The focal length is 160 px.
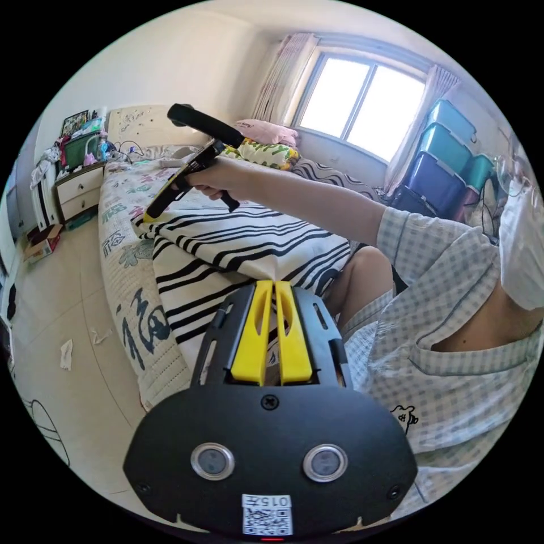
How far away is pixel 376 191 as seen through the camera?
3.759ft

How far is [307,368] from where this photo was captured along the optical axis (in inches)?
2.45

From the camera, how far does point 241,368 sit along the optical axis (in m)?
0.062

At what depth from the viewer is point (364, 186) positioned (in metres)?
1.178

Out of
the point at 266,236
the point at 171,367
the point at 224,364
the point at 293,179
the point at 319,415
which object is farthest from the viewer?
the point at 266,236

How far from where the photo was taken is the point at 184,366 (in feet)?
0.456

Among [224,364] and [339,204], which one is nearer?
[224,364]

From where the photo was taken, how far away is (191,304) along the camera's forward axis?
0.181 m

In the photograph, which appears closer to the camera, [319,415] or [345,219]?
[319,415]

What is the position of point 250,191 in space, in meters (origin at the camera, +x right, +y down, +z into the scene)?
(-0.039, -0.135, 0.227)

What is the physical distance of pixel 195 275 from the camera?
0.692 feet

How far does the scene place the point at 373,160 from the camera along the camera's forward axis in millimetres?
1217

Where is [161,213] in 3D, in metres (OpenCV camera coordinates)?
(-0.196, -0.110, 0.220)

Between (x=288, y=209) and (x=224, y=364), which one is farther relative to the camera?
(x=288, y=209)

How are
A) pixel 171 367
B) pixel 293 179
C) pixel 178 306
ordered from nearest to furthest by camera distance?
pixel 171 367, pixel 178 306, pixel 293 179

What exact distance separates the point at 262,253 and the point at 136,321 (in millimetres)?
222

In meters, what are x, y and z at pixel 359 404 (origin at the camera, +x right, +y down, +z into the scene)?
(0.031, 0.046, 0.042)

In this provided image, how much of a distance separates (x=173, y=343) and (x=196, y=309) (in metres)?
0.050

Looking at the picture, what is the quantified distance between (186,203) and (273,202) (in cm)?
31.9

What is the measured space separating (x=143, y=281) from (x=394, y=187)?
1726mm

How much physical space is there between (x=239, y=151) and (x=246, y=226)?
1.567 m

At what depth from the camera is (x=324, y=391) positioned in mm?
48

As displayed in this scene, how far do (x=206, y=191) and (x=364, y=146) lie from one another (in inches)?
80.96
